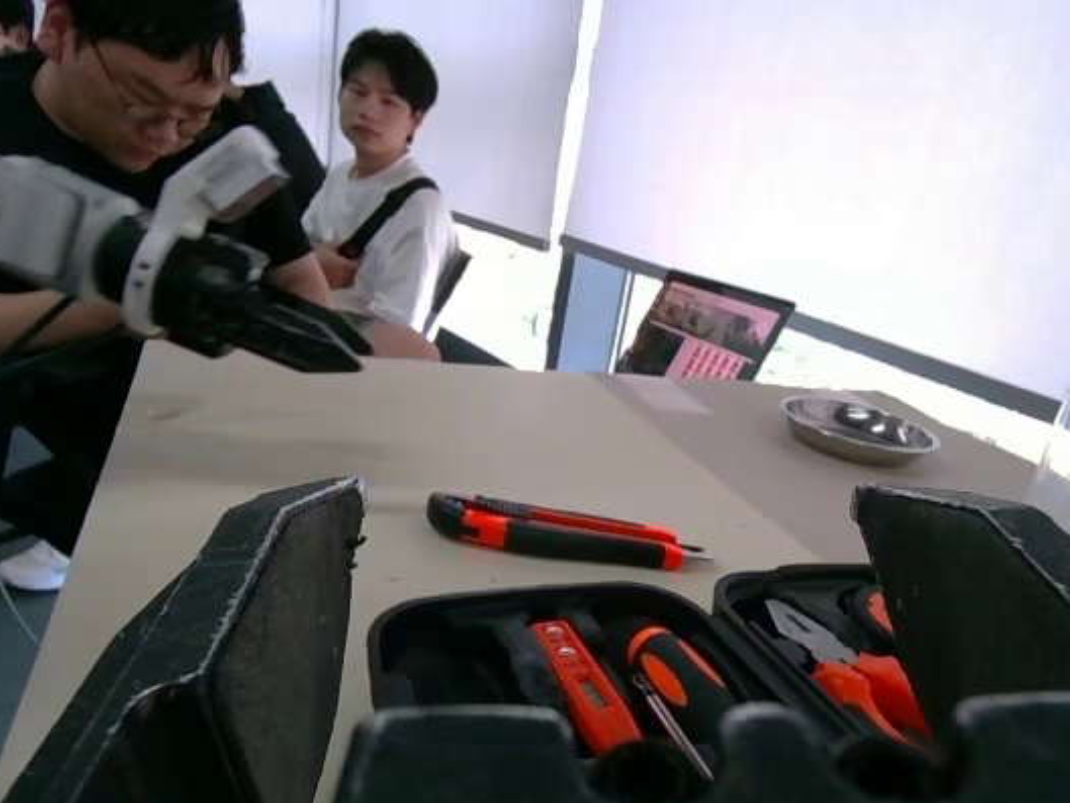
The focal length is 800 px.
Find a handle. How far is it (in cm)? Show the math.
Pixel: (692, 688)
Endpoints: (664, 701), (708, 666)
Size in pixels = √((708 - 664)² + (701 - 666)²) = 56 px
Actual size ≈ 2.1 cm
Depth = focal length · actual size / size in pixels = 800 · 2.1 / 56 = 30.0 cm
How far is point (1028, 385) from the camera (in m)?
0.921
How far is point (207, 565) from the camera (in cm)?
6.8
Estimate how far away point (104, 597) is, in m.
0.325
